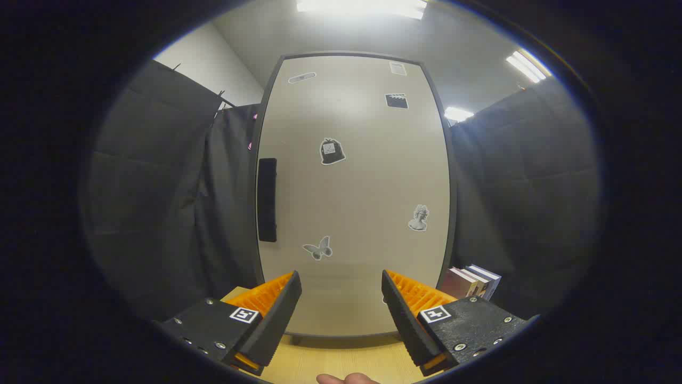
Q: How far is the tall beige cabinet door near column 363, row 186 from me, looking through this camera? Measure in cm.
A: 27.3
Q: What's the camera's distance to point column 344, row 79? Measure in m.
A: 0.272
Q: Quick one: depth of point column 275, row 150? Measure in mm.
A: 262
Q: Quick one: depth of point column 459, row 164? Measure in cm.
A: 86.9
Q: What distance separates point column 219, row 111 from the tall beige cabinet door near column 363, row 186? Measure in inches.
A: 53.8
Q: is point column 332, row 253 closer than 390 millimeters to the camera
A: yes
